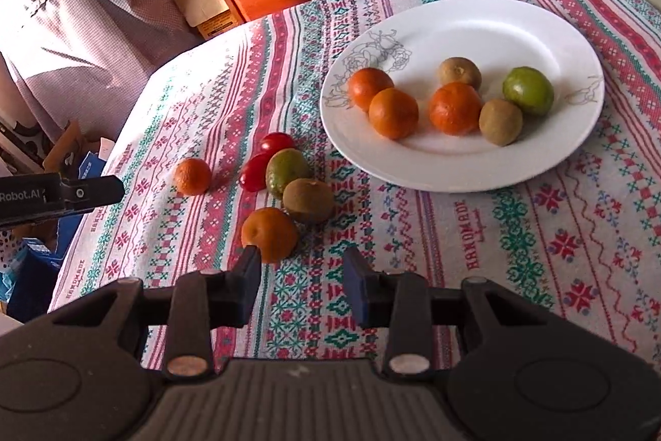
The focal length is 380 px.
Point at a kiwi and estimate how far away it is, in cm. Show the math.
Pixel: (308, 199)
Endpoints: (281, 201), (334, 201)
Size in the image = 334 - 281 = 53 px
Real size: about 3.0 cm
Distance = focal length * real size / size in the image = 380 * 3.0 / 53 = 21.5 cm
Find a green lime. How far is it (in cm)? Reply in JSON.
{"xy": [527, 91], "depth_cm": 18.3}
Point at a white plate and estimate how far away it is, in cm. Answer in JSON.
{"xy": [542, 38], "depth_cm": 22.6}
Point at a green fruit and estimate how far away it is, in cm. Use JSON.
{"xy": [286, 171], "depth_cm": 23.6}
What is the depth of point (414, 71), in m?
0.268
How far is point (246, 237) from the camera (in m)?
0.213
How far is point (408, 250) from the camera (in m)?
0.187
